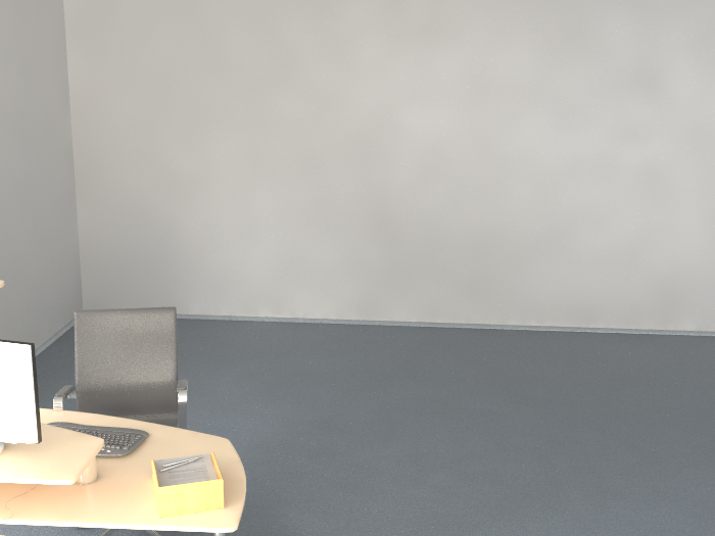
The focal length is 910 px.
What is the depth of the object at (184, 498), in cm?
333.2
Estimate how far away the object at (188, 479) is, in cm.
331.8
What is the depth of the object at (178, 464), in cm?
338.6
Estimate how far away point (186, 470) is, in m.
3.318
